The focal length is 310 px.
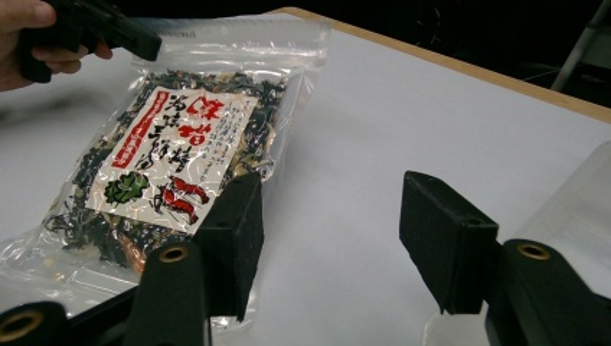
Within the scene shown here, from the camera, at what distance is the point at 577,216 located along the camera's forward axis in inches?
8.94

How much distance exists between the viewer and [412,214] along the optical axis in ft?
0.312

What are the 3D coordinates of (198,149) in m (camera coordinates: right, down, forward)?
(-0.080, -0.018, 0.235)

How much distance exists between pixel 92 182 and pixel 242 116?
12.1 cm

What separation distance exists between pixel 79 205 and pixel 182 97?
0.115 meters

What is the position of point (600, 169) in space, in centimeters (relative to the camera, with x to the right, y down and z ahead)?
(18.7, -0.2, 19.7)

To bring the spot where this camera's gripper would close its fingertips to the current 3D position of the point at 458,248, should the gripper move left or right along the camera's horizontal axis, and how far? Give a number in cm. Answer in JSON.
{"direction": "right", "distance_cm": 2.7}

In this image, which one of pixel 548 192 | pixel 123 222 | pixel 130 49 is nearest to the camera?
pixel 123 222

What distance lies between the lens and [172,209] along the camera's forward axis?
21.3 centimetres

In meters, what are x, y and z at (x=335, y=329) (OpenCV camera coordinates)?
(0.017, 0.089, 0.177)

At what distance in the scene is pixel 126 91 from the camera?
383 millimetres

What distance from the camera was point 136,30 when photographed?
28.9 cm

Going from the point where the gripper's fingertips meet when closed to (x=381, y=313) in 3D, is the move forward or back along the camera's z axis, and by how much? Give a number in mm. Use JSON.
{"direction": "forward", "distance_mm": 71}

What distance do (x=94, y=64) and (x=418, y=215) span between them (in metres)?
0.511

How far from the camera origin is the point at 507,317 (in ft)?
0.216

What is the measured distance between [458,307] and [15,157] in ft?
1.266

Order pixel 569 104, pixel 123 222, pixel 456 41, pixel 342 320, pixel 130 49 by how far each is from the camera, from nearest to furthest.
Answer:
pixel 342 320, pixel 123 222, pixel 130 49, pixel 569 104, pixel 456 41

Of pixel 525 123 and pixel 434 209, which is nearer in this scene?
pixel 434 209

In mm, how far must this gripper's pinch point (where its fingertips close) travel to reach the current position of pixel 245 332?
114

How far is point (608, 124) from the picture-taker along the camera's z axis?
12.14 inches

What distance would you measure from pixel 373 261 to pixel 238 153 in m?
0.121

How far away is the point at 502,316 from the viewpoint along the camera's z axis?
67 mm

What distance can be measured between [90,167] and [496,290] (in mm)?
271

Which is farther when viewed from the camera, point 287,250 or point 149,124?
point 149,124

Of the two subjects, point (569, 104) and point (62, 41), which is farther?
point (569, 104)

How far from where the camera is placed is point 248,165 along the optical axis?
225 mm

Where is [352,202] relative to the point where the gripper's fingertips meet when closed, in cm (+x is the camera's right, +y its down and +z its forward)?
(2.8, 1.7, 13.2)
